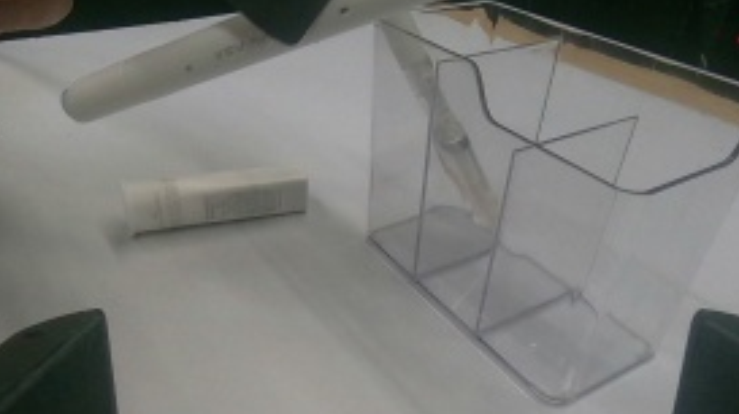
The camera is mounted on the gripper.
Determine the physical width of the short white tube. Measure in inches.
Approximately 0.9 inches

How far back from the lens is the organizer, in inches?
Approximately 6.7 inches

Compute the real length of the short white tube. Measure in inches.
Approximately 3.4 inches

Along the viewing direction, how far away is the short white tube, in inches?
Approximately 11.1 inches

